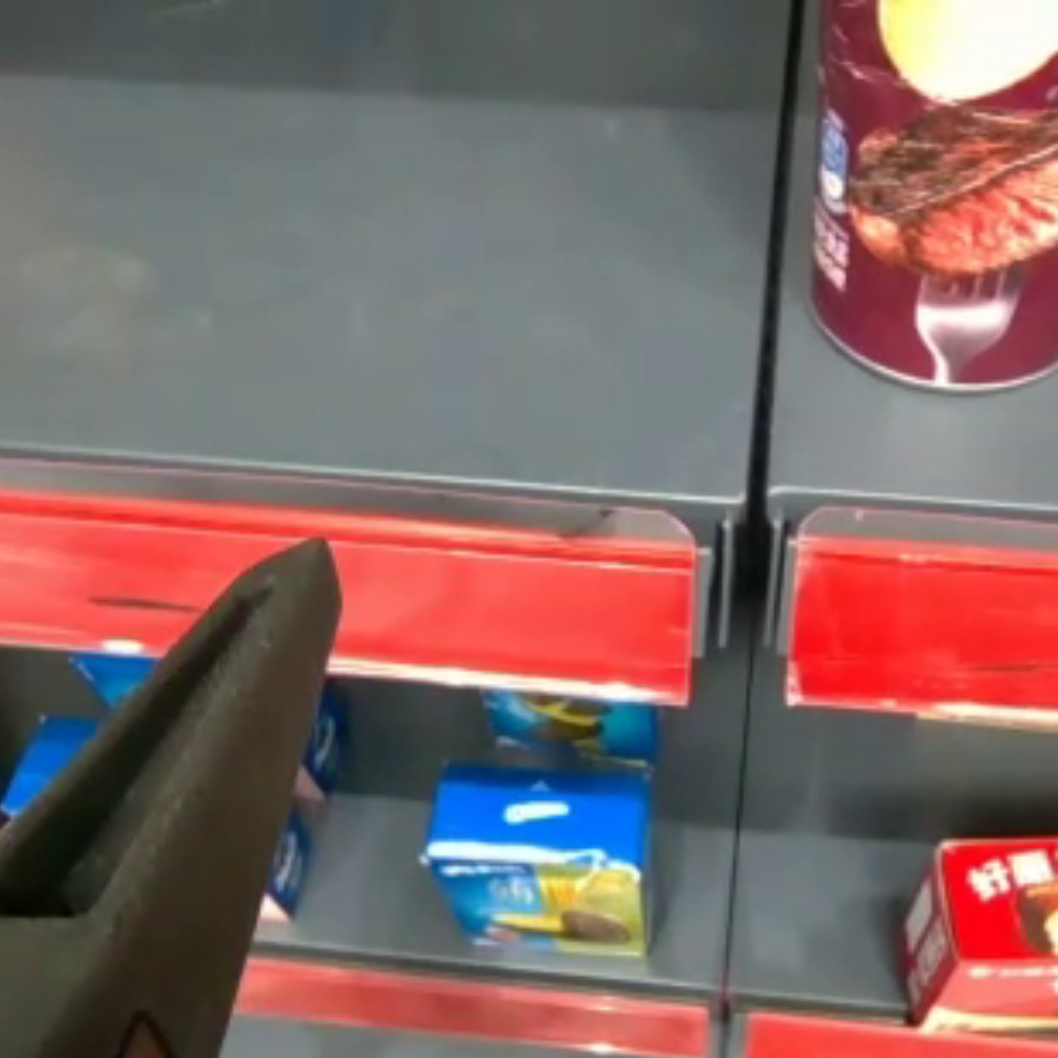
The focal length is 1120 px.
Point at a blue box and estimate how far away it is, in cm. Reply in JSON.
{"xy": [535, 850], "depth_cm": 47.8}
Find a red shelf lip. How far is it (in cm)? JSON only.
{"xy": [511, 604], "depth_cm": 24.1}
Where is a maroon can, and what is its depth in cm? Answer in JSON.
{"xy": [998, 101], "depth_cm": 19.3}
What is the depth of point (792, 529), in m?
0.231
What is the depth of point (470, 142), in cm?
30.0
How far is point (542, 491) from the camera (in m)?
0.236
